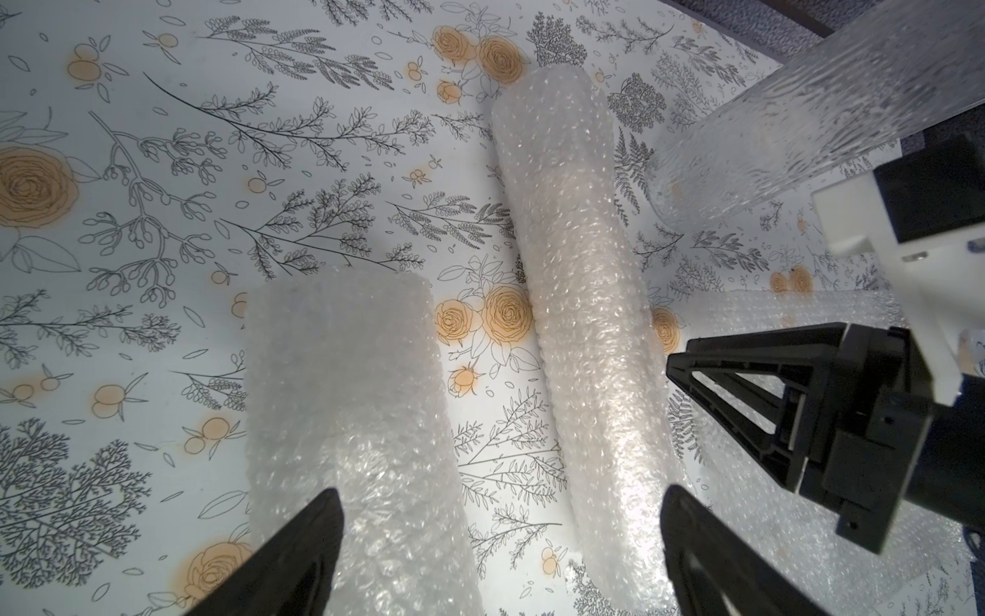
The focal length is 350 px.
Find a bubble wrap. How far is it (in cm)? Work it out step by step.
Position in the image: (552, 122)
Opposite edges: (541, 351), (651, 328)
Size in the image = √((651 - 541)² + (351 - 328)²) = 112 px
Actual size ≈ 7.0 cm
Distance = focal length × actual size / size in the image = 350 × 7.0 / 112 = 21.9 cm
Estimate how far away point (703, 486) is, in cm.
29.5
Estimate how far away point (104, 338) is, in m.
0.172
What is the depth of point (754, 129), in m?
0.235
